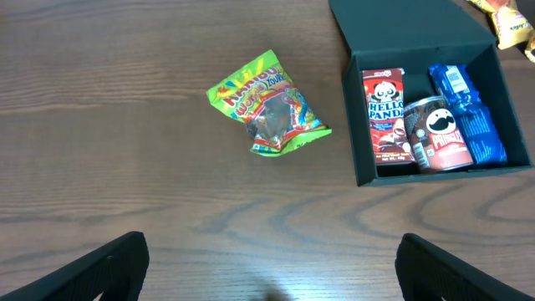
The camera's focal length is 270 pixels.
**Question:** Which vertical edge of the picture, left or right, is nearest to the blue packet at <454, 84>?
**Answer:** Right.

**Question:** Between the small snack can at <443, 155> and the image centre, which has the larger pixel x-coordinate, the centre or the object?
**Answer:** The object.

